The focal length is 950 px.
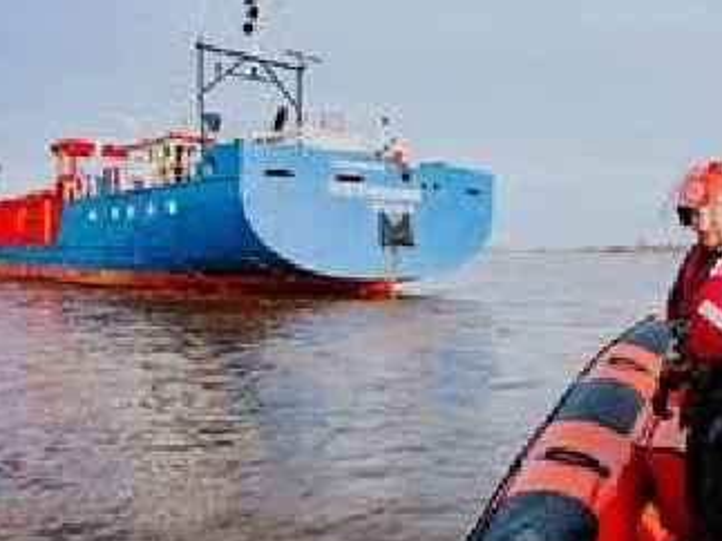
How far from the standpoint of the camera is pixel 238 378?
10.7 m

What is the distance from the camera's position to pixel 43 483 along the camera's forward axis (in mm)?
6547

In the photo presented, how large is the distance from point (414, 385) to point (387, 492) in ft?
13.7

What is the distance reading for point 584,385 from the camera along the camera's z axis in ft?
15.6

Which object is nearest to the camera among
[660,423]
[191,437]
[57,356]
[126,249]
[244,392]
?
[660,423]

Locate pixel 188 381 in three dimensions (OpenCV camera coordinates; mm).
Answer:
(-1785, 1179, 10604)

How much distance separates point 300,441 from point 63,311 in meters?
13.3

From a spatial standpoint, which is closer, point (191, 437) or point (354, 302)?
point (191, 437)

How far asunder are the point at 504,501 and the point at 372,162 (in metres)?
19.5

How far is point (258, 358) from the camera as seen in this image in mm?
12262

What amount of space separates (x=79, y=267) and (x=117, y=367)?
61.8 feet

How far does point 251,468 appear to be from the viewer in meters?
6.72

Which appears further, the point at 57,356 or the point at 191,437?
the point at 57,356

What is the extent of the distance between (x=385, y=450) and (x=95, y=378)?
4806 millimetres

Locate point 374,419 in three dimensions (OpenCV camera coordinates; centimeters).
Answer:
(13, 130, 843)

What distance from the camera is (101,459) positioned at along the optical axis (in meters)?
7.16

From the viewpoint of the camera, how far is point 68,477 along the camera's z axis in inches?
264

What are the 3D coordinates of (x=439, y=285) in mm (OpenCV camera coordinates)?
(2844, 529, 34268)

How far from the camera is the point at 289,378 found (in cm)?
1062

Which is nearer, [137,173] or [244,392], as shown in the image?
[244,392]

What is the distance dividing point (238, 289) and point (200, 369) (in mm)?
13074

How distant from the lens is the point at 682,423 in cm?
353

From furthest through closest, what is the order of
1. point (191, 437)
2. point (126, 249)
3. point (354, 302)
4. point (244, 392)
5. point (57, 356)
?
point (126, 249), point (354, 302), point (57, 356), point (244, 392), point (191, 437)
